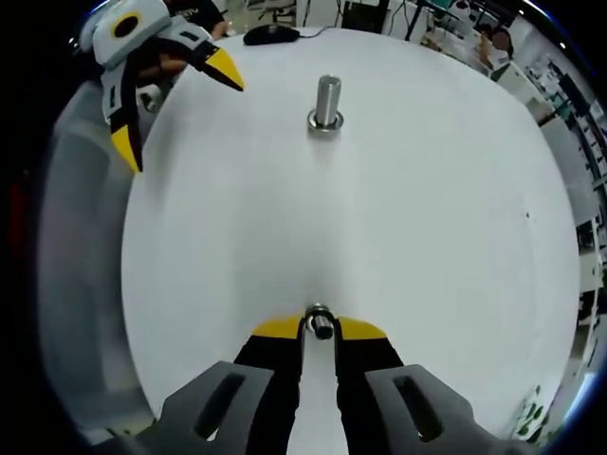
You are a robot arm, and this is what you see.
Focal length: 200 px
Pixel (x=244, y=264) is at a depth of 15.7 cm.
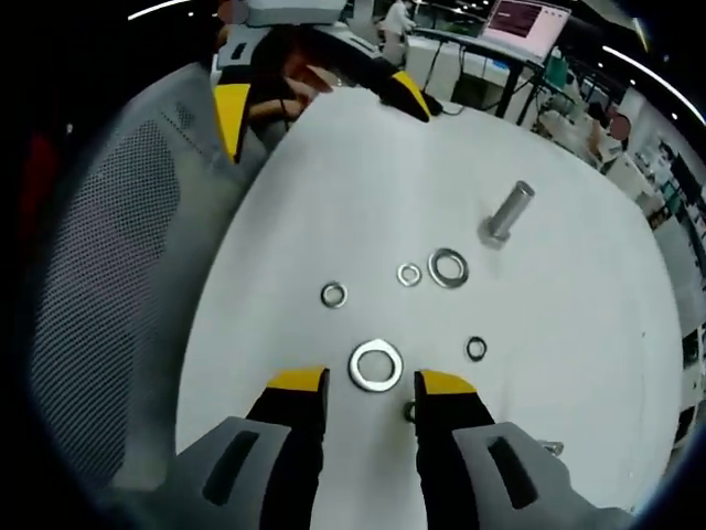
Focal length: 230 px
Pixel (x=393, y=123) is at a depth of 29.3 cm.
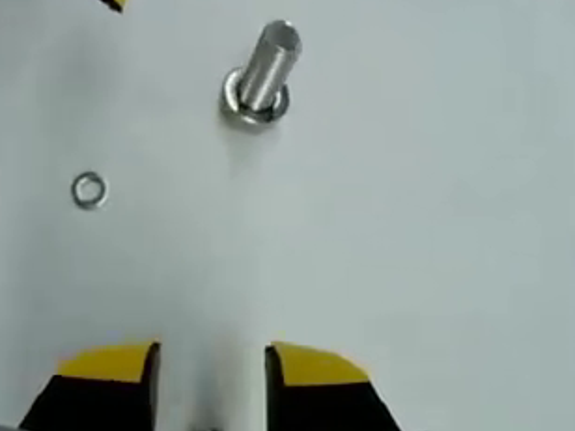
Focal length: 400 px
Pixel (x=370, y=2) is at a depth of 27.8 cm.
